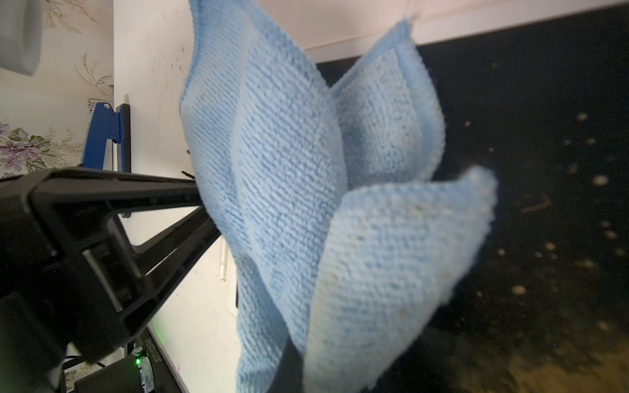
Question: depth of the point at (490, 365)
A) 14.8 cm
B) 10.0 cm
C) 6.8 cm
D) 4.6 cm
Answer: C

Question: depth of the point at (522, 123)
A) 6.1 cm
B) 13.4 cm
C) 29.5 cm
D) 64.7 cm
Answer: A

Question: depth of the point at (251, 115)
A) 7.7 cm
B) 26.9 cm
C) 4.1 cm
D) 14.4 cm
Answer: A

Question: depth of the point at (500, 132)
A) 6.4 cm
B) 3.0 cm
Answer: A

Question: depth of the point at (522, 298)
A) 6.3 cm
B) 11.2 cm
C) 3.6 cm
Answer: A

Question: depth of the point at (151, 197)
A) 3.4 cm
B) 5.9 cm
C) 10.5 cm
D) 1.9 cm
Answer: C

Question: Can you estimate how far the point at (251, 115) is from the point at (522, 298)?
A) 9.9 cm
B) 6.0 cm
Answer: A

